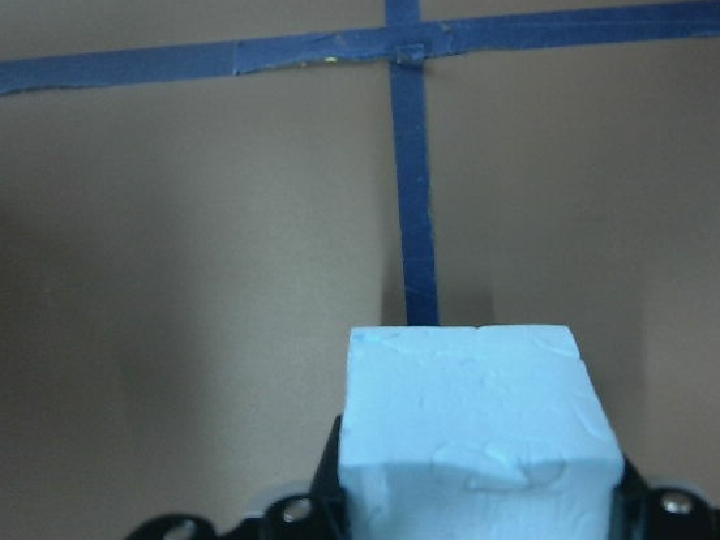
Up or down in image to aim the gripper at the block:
up
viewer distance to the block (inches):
5.1
